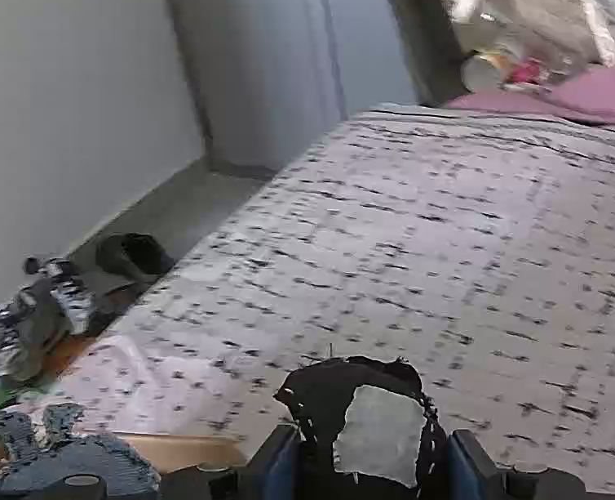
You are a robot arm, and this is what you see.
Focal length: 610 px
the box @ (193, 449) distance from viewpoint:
26.0 centimeters.
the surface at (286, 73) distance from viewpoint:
150.4 centimeters.
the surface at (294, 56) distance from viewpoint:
145.9 centimeters.
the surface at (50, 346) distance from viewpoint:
127.6 centimeters.
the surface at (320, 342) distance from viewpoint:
43.7 centimeters.
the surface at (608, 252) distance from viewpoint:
44.6 centimeters.
